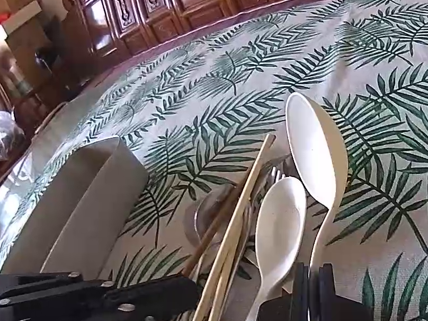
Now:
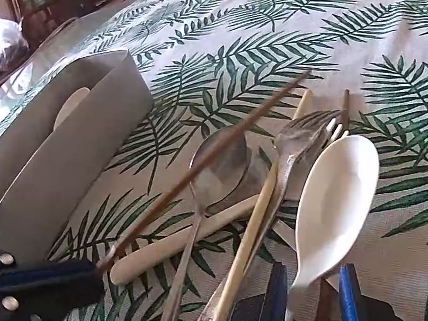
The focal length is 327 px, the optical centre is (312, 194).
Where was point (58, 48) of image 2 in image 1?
[56, 134]
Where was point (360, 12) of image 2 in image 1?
[305, 60]
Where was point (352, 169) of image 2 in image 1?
[291, 203]
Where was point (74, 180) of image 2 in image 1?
[96, 247]
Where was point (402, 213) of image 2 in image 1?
[339, 225]
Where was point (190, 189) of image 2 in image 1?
[186, 238]
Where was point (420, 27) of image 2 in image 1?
[355, 61]
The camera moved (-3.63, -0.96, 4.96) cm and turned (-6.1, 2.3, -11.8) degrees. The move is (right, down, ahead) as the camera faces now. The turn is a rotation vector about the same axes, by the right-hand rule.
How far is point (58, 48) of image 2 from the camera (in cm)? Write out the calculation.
Same point in image 1: (56, 134)
Lens distortion: too large to triangulate
Depth ≈ 53.2 cm
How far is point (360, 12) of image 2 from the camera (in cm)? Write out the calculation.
Same point in image 1: (305, 60)
Lens distortion: too large to triangulate
Depth ≈ 30.0 cm
